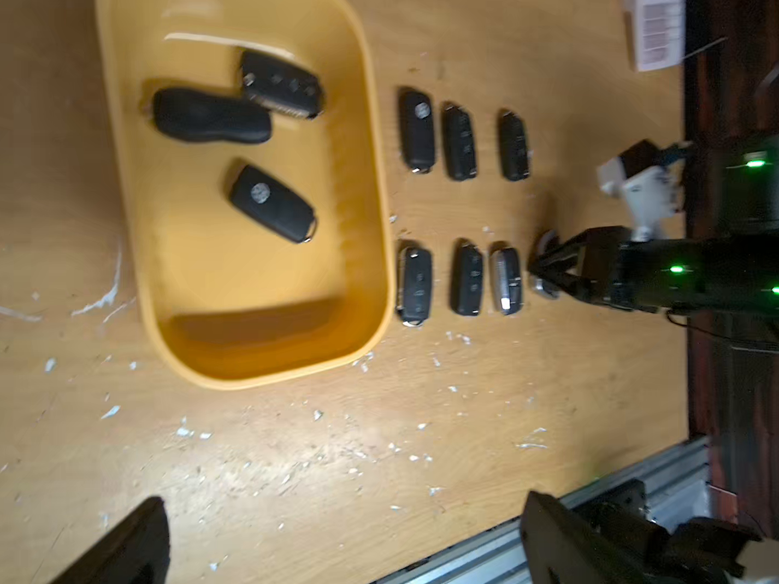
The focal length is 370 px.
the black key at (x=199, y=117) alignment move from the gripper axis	9.8 cm left, 8.2 cm up.
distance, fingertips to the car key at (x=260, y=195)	23.0 cm.
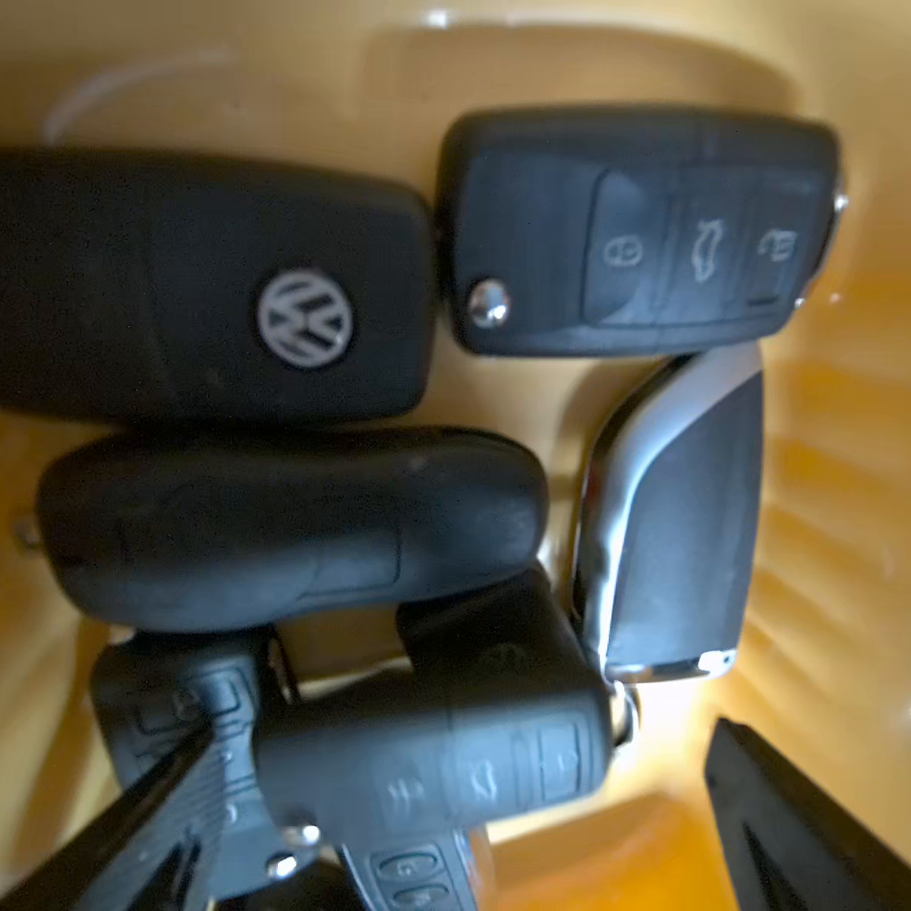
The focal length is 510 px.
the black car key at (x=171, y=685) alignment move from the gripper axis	5.1 cm left, 1.5 cm up.
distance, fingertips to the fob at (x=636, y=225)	8.9 cm.
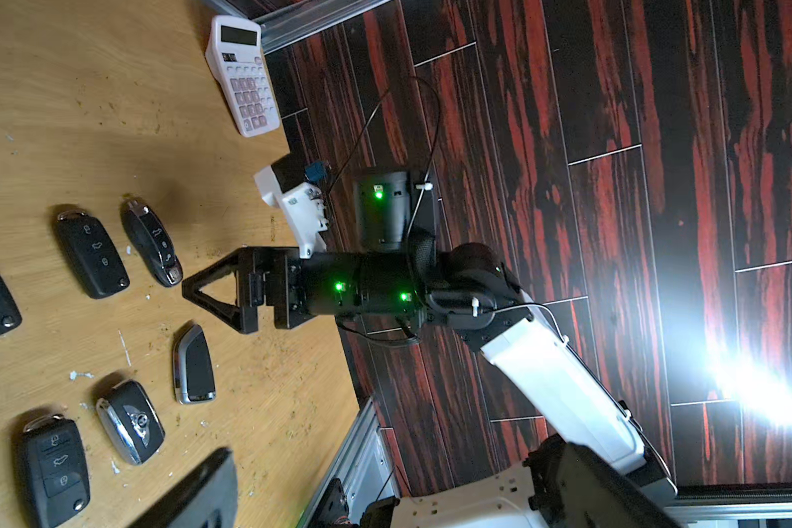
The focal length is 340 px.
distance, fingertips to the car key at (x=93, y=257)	32.1 cm.
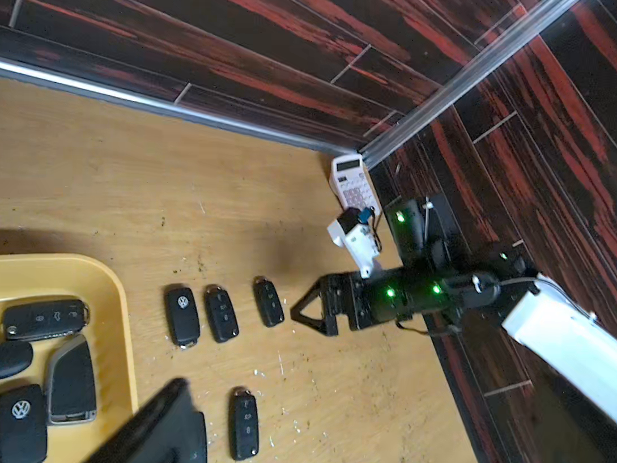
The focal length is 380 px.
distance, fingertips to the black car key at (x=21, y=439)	40.0 cm.
